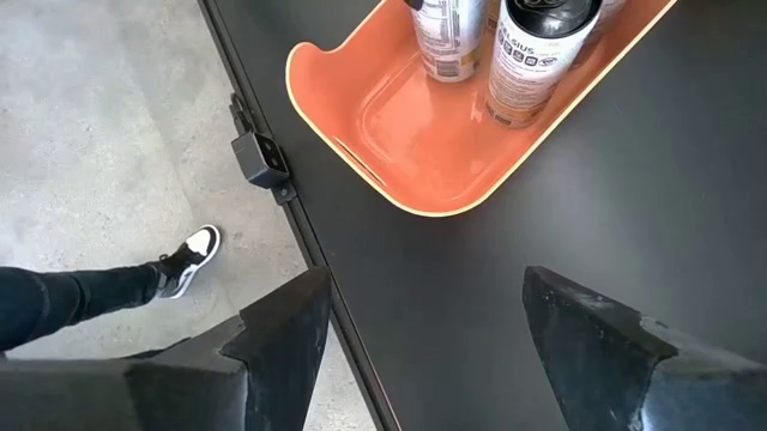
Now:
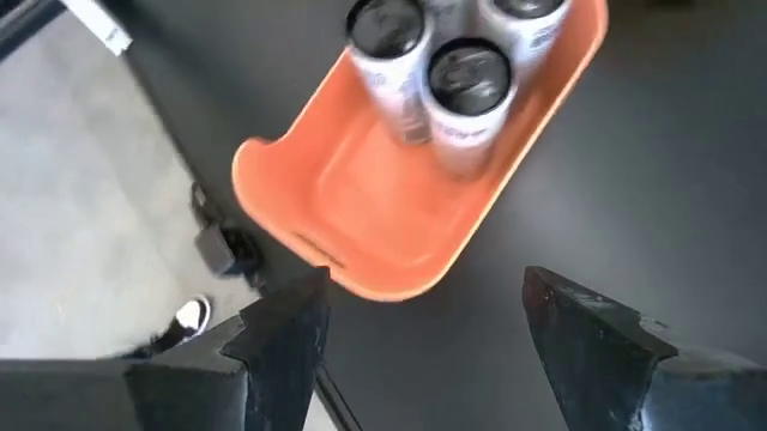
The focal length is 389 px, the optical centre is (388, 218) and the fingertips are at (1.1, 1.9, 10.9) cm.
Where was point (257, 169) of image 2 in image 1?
[308, 73]
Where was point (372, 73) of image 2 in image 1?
out of view
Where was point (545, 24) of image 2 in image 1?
out of view
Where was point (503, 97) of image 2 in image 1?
[586, 23]
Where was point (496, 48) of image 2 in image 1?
out of view
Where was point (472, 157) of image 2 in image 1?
[532, 93]
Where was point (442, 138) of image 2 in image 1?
[506, 63]
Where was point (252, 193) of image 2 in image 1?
[300, 96]
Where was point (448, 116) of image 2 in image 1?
[524, 33]
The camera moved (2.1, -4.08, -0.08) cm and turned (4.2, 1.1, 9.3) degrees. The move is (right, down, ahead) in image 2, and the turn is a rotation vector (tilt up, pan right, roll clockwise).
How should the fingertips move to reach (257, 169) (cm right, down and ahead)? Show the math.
In image 1: (308, 73)
Lens distortion: small
With the camera's turn undone = (308, 73) rotated by (-4.2, -1.1, -9.3) degrees = (282, 119)
Shift in y = 119 − 169 = -50 px
Pixels from centre = 119 − 218 = -99 px
Depth = (focal length × move down − pixels from centre × move ahead) ÷ shift = (389 × (-4.08) − (-99) × (-0.08)) ÷ (-50) = (-1587.12 − 7.92) ÷ (-50) = -1595.04 ÷ (-50) = 31.9 cm
Right of the camera = (x − centre x) × depth ÷ focal length = (257 − 388) × 31.9 ÷ 389 = -10.7 cm
Down from the camera = (y − centre y) × depth ÷ focal length = (169 − 218) × 31.9 ÷ 389 = -4.0 cm
Offset = (right, down, depth) − fingertips = (-10.7, -4.0, 31.9) − (1.1, 1.9, 10.9) = (-11.8, -5.9, 21.0) cm
Between the fingers? no
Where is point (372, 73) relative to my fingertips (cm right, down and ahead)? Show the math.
In image 1: out of view, so can't triangulate
Depth by eye ≈ 25.7 cm
Right of the camera = (x − centre x) × depth ÷ focal length = (372 − 388) × 25.7 ÷ 389 = -1.1 cm
Down from the camera = (y − centre y) × depth ÷ focal length = (73 − 218) × 25.7 ÷ 389 = -9.6 cm
Offset = (right, down, depth) − fingertips = (-1.1, -9.6, 25.7) − (1.1, 1.9, 10.9) = (-2.2, -11.5, 14.8) cm
Between the fingers? no
